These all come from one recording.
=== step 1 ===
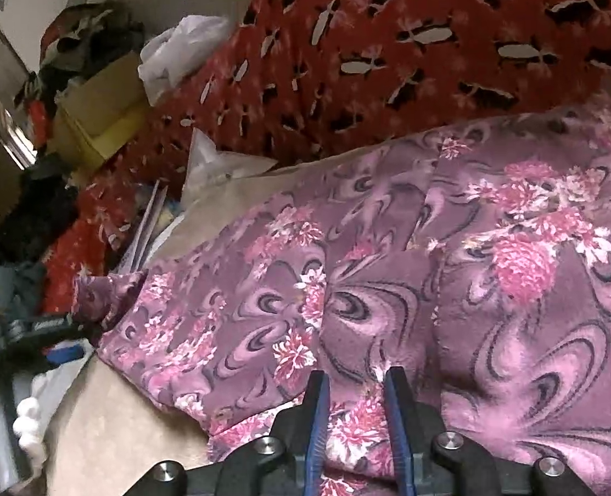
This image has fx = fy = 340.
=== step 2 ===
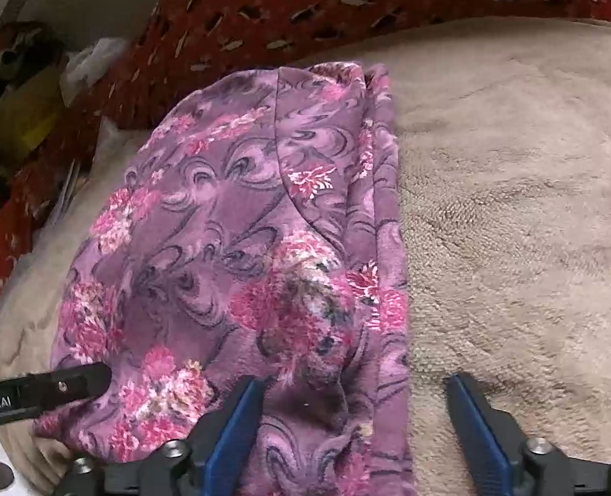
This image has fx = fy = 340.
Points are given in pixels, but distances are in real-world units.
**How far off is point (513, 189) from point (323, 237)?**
3.6 inches.

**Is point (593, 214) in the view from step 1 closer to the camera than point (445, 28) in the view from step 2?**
Yes.

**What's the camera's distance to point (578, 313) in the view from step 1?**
2.9 inches.

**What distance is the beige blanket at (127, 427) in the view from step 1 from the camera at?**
7.3 inches.

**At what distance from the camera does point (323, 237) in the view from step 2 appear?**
4.9 inches.

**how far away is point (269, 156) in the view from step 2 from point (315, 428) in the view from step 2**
5.2 inches.

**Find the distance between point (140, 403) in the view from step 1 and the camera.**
7.8 inches.

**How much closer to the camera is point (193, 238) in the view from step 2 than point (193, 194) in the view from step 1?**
15.2 inches.

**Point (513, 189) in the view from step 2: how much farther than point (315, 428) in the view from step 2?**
1.6 inches.

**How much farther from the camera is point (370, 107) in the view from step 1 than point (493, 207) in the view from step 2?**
8.2 inches.

